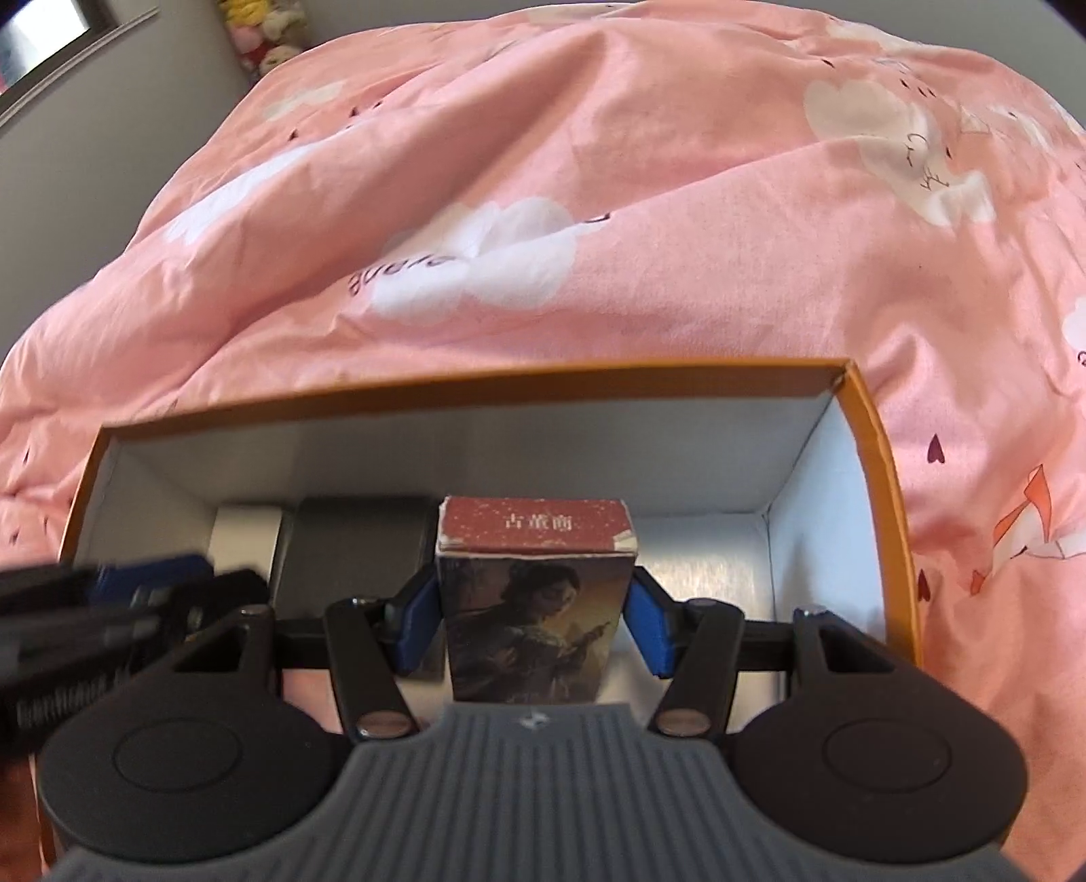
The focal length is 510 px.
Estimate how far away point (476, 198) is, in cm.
28.8
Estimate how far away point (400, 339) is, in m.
0.279
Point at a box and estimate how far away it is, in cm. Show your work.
Position in the image: (533, 577)
Endpoints: (442, 599), (622, 603)
Span in the image = sqrt((622 - 442)^2 + (603 - 599)^2) = 180 px
True span: about 4.5 cm
Distance from the camera = focal length * true span / span in the image = 510 * 4.5 / 180 = 12.8 cm
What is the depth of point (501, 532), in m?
0.119
